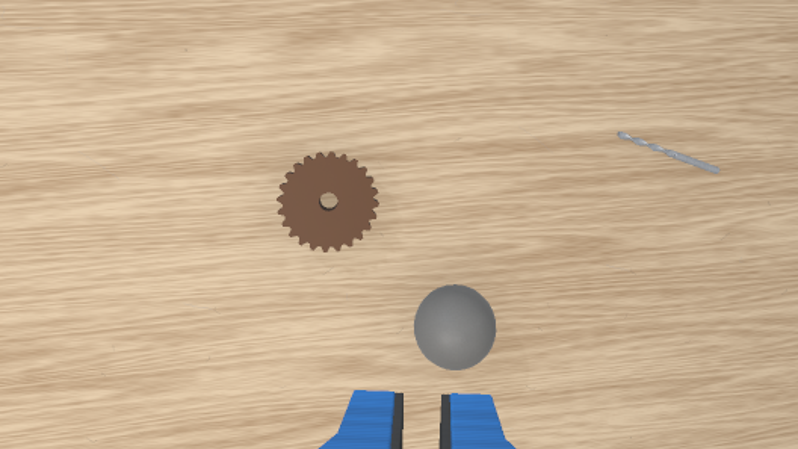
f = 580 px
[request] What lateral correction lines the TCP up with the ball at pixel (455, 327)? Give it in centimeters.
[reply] right: 1.3
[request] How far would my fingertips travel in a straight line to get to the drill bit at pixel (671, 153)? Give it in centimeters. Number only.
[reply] 23.0
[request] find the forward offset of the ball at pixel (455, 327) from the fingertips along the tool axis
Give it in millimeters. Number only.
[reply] 107
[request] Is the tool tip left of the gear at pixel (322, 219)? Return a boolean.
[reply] False
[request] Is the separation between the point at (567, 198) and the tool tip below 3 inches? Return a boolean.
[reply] False
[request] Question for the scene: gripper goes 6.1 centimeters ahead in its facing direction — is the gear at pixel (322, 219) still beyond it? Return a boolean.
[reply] True
